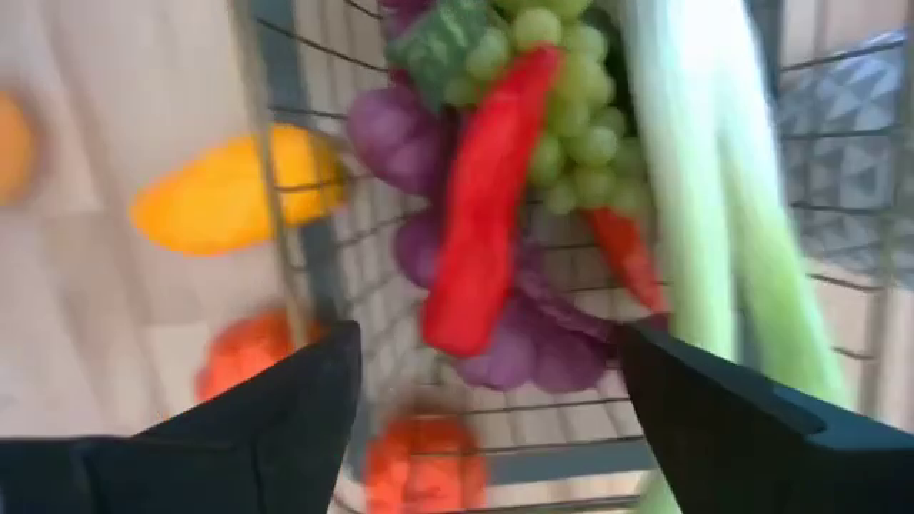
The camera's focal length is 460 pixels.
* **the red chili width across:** 1.1 inches.
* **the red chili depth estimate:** 6.7 inches.
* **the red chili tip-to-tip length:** 4.7 inches.
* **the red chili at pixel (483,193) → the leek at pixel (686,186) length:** 3.1 inches.
